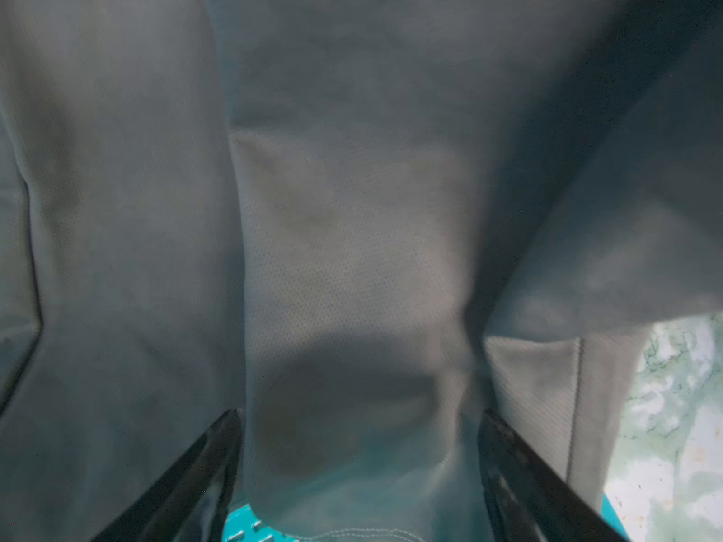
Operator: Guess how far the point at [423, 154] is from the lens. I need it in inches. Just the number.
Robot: 3
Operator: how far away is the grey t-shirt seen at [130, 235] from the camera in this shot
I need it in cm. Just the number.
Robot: 13
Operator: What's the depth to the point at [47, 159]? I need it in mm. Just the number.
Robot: 119
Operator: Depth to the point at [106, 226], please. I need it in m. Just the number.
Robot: 0.12
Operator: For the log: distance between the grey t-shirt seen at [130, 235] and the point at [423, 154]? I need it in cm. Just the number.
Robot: 12
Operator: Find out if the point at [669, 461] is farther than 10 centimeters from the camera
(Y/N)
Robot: Y.
